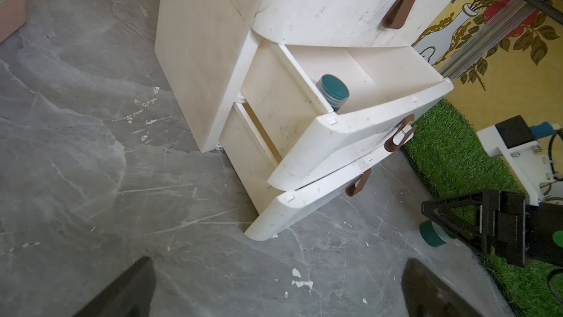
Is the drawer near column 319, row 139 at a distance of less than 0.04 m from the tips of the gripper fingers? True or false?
false
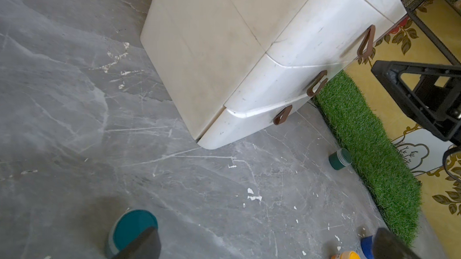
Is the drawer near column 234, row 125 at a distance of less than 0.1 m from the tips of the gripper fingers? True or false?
false
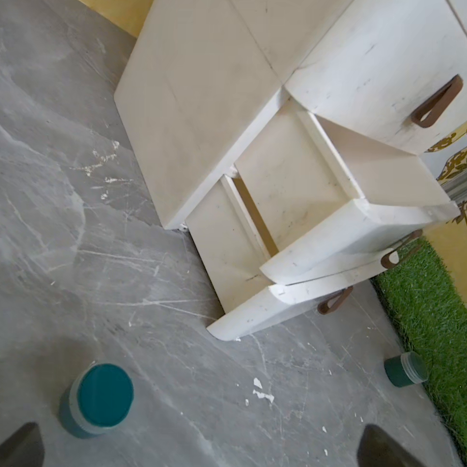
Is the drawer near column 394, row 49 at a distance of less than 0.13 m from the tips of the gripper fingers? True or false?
false
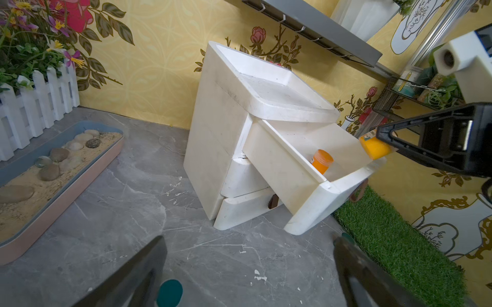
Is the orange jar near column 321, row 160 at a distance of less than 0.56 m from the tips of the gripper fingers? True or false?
true
